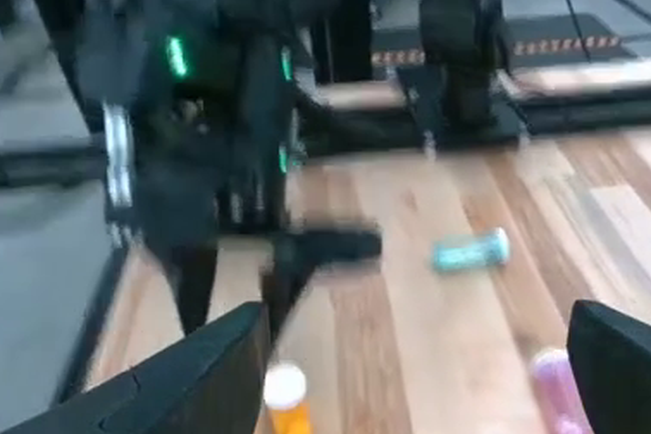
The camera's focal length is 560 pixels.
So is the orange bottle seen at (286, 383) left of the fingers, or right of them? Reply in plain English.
Should be left.
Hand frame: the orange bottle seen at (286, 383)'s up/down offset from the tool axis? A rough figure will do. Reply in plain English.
Roughly 6 inches down.
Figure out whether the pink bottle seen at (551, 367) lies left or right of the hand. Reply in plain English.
Looks like right.
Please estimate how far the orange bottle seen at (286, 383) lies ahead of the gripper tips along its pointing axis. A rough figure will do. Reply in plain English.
Roughly 7 inches.
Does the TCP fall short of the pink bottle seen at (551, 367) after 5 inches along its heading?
Yes
